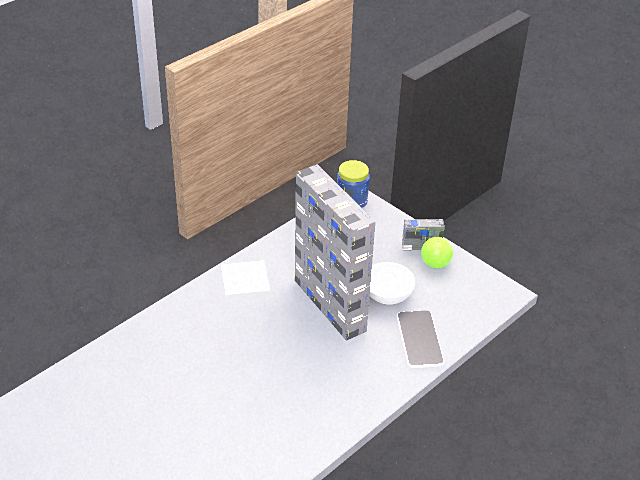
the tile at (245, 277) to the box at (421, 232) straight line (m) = 0.41
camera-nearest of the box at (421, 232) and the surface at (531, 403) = box at (421, 232)
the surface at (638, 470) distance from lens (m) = 2.96
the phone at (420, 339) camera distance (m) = 2.13
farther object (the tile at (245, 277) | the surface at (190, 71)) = surface at (190, 71)
